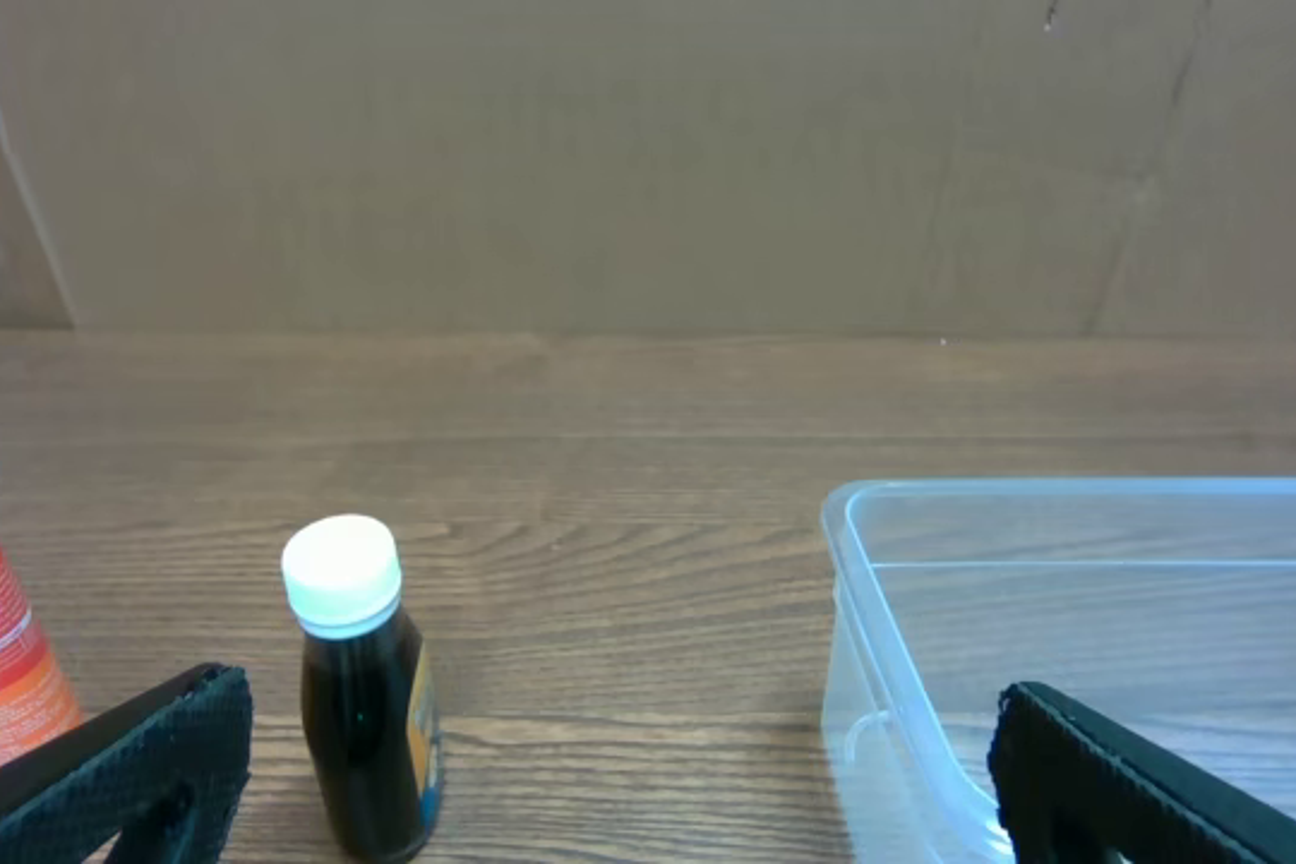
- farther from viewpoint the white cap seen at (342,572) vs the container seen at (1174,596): container
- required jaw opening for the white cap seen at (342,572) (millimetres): 29
